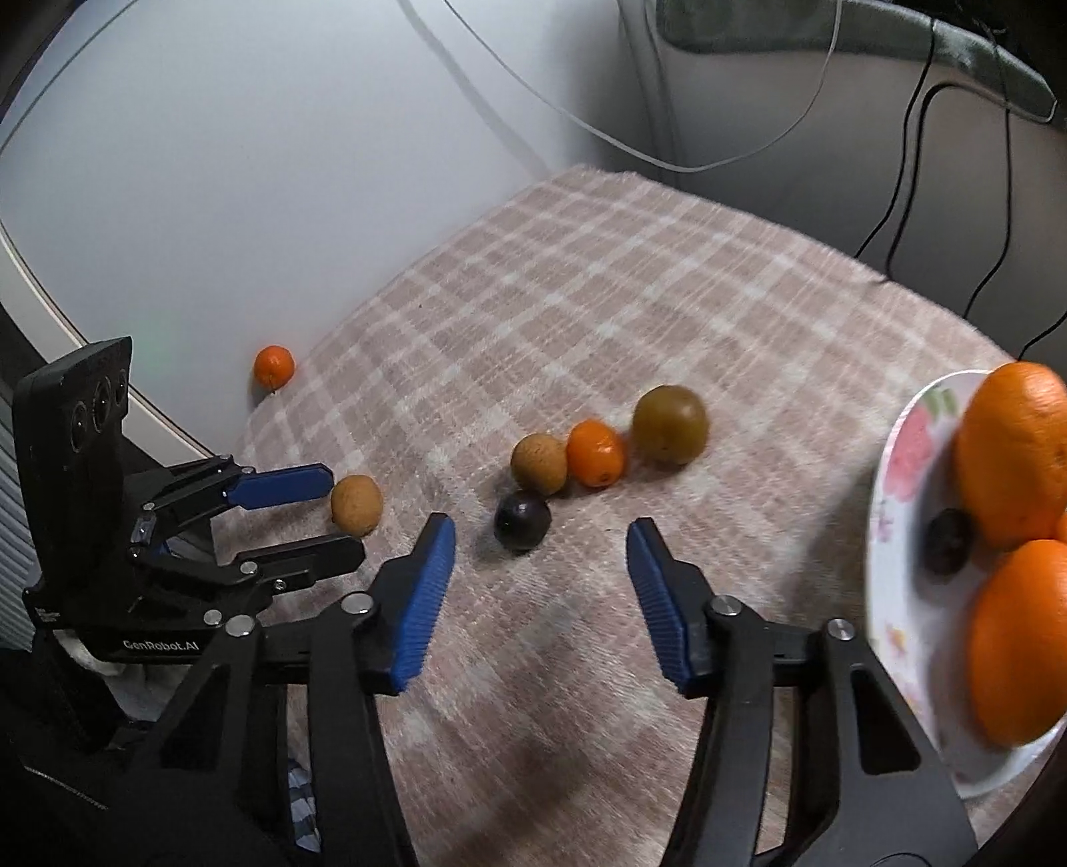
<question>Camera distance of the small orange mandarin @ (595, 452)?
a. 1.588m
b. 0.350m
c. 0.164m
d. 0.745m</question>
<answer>c</answer>
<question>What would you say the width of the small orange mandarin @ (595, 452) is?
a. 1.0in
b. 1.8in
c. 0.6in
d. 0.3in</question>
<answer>a</answer>
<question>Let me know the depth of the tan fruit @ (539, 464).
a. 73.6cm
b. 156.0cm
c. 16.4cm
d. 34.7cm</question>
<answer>c</answer>
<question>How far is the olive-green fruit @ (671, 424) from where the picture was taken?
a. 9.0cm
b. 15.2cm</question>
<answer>b</answer>
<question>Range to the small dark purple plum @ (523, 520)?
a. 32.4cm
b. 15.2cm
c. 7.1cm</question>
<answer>b</answer>
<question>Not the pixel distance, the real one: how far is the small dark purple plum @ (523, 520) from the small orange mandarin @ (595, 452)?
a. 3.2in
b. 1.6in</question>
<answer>b</answer>
